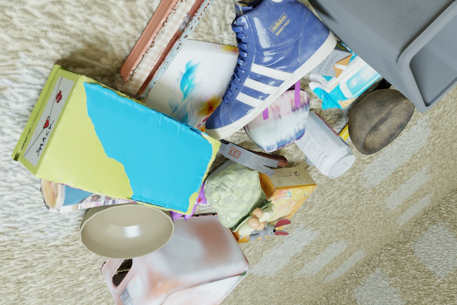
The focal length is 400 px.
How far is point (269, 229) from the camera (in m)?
0.903
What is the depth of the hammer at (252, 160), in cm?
74.2
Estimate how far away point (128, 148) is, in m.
0.459
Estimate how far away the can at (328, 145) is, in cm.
81.4
